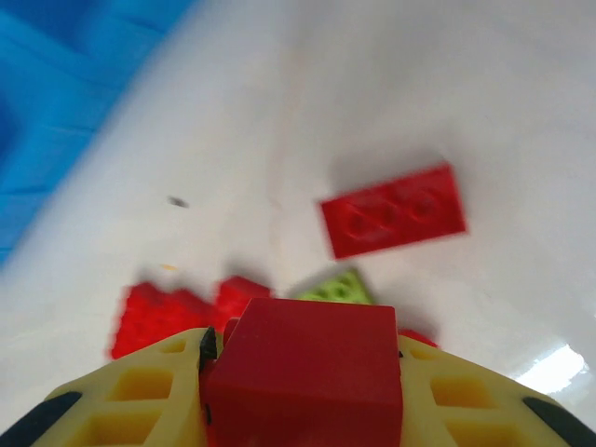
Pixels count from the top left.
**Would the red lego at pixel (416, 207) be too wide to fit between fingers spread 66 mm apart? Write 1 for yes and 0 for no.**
0

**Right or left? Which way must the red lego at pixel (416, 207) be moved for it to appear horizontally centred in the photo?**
left

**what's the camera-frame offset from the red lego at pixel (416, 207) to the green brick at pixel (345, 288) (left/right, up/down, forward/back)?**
left: 28 mm; down: 41 mm; forward: 30 mm

